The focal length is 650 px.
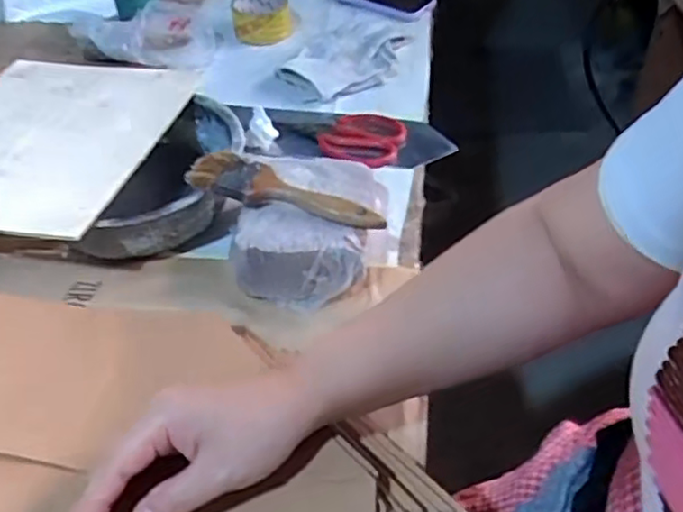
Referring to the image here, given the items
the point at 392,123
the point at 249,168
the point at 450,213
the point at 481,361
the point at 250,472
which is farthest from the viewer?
the point at 450,213

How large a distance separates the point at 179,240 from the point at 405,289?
0.291m

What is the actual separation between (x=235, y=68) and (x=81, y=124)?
11.68 inches

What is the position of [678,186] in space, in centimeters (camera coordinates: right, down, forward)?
(18.2, -3.8, 35.2)

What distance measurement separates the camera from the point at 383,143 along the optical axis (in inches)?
29.53

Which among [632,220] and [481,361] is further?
[481,361]

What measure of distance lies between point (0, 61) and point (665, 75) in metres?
1.396

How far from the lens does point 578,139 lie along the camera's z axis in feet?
6.339

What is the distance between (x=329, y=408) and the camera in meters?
0.383

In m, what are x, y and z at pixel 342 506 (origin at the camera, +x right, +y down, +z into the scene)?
(0.001, 0.146, 0.382)

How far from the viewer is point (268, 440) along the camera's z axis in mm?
361

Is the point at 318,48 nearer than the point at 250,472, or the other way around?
the point at 250,472

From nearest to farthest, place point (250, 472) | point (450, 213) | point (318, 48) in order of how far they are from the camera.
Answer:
point (250, 472)
point (318, 48)
point (450, 213)

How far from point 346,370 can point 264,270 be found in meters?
0.208

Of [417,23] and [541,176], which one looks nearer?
[417,23]

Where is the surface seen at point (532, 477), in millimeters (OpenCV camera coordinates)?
(157, 183, 539)

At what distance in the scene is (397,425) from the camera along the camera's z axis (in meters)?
0.495

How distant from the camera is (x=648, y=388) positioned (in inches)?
10.91

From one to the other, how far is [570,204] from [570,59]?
76.54 inches

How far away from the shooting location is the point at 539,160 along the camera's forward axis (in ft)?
6.285

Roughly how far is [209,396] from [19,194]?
34.9 cm

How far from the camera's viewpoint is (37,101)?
0.725 meters

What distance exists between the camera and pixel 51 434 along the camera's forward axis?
509 millimetres
